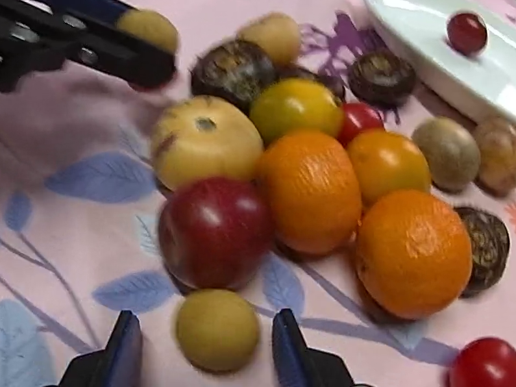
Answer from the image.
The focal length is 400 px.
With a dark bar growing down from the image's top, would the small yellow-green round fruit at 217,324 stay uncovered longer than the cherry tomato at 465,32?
yes

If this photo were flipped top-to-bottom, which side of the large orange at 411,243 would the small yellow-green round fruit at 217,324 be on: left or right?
left

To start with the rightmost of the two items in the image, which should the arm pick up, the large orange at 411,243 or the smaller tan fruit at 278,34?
the large orange

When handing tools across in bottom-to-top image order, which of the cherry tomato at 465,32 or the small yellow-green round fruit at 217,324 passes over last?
the cherry tomato

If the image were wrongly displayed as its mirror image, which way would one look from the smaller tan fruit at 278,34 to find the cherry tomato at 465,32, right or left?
left

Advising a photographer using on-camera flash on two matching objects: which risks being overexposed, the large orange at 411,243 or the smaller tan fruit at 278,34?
the large orange

